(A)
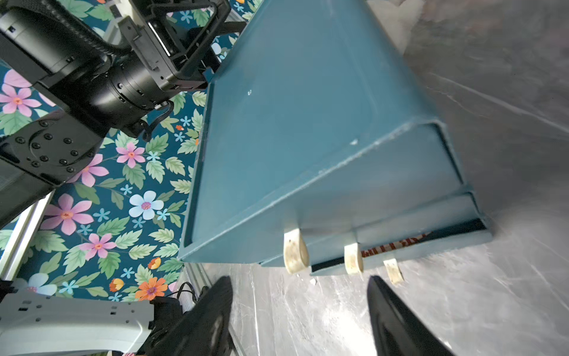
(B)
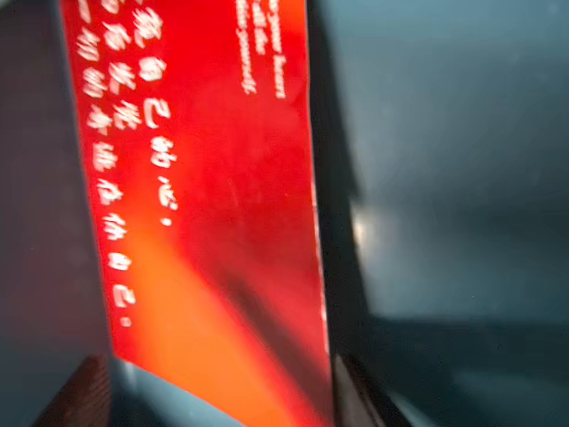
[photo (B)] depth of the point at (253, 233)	108 millimetres.
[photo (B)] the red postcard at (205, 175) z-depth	109 millimetres.
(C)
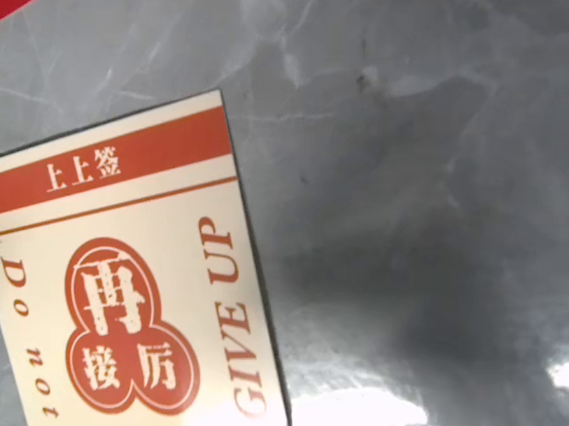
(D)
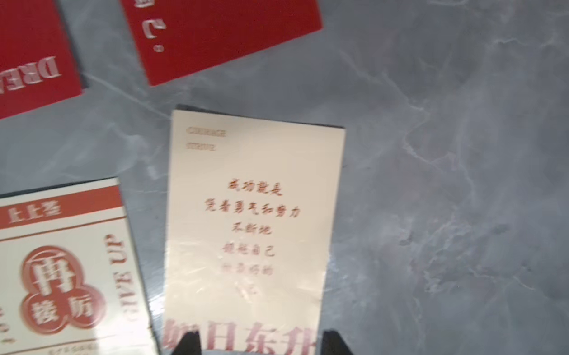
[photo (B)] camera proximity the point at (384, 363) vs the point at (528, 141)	The point at (528, 141).
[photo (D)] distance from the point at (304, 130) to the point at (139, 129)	94 millimetres.
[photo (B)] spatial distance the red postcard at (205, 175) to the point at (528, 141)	71 millimetres.
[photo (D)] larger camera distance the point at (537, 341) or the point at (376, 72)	The point at (537, 341).
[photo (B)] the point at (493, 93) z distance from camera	79 millimetres.
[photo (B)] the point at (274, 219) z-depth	104 millimetres.
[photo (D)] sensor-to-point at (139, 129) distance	162 millimetres.
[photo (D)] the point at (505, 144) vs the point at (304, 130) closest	The point at (304, 130).
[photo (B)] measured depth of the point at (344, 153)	91 millimetres.
